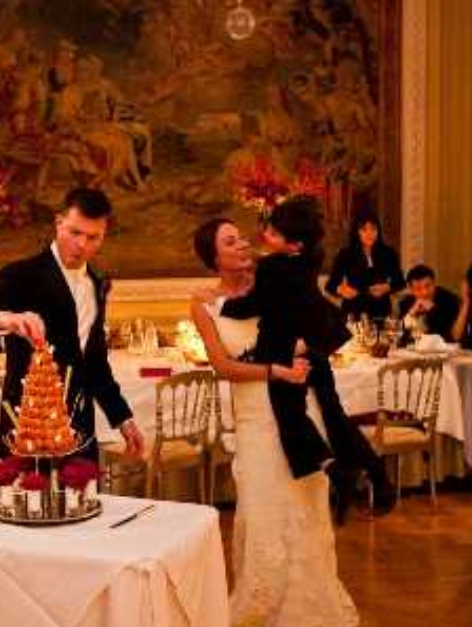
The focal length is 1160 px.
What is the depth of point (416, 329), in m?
7.730
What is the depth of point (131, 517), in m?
3.086
